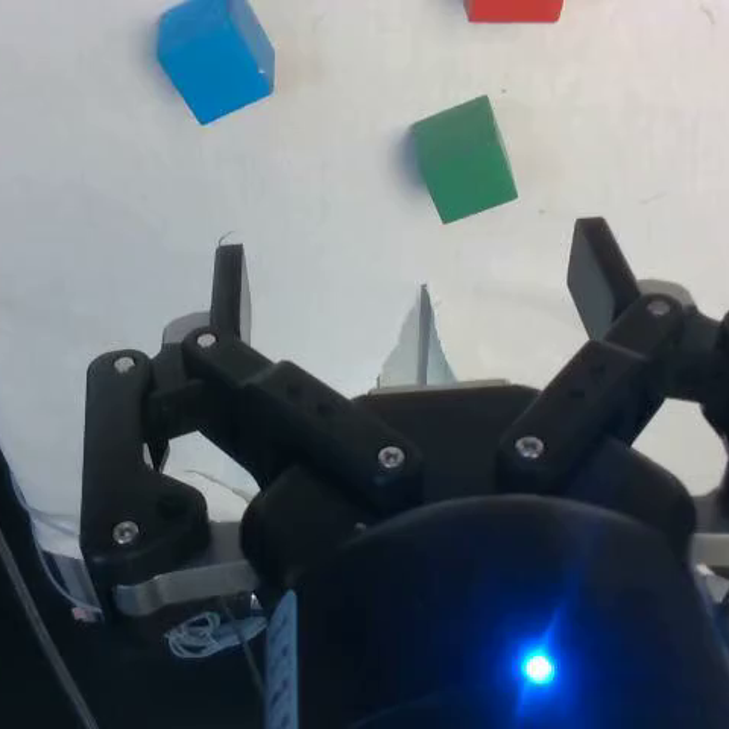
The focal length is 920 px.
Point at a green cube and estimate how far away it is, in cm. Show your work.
Position in the image: (463, 160)
Opposite edges: (446, 109), (480, 210)
Span in the image = sqrt((480 - 446)^2 + (210 - 109)^2) = 107 px
Real span: about 6.8 cm
Depth = focal length * real span / span in the image = 920 * 6.8 / 107 = 58.5 cm
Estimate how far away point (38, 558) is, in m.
1.152
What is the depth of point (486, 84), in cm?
58.0
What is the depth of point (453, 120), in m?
0.583
